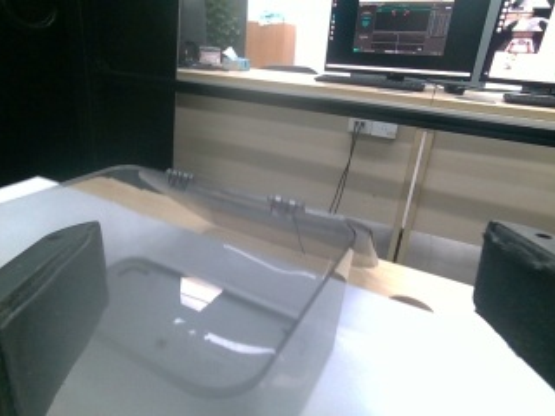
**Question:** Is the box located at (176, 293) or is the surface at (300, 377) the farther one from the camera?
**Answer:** the box located at (176, 293)

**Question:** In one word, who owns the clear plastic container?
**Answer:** Unknown

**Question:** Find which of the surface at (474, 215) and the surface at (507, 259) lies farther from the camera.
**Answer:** the surface at (474, 215)

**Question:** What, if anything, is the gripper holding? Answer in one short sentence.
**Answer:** The gripper is open and isn't holding anything.

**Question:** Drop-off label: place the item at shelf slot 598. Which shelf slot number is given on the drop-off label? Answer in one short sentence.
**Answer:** The label gives shelf slot 598.

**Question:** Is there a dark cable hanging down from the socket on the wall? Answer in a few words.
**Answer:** Yes, there is.

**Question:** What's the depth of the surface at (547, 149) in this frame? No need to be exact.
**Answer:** 1220 mm

